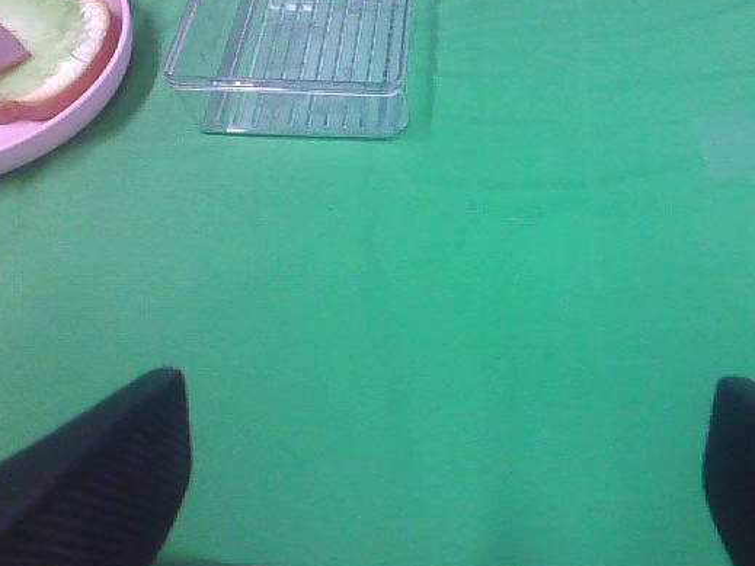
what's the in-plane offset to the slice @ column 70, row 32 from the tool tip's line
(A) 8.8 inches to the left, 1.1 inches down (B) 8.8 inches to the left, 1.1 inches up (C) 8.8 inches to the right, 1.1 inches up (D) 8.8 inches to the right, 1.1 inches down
(B)
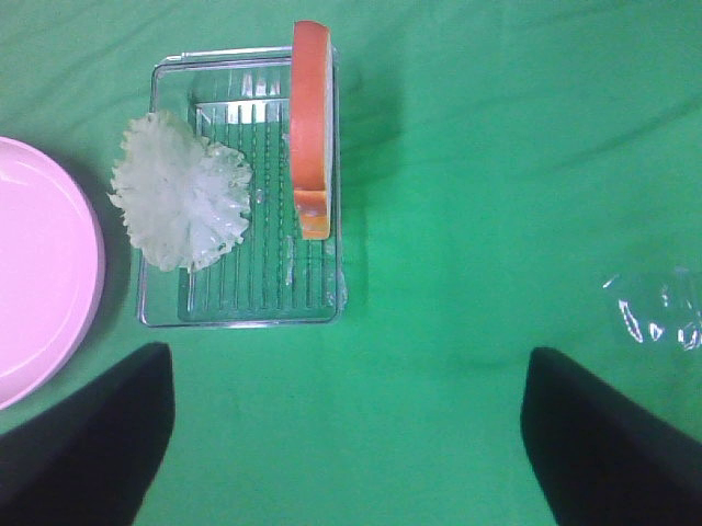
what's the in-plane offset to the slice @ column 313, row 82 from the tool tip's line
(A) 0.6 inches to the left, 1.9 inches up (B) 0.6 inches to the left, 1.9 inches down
(A)
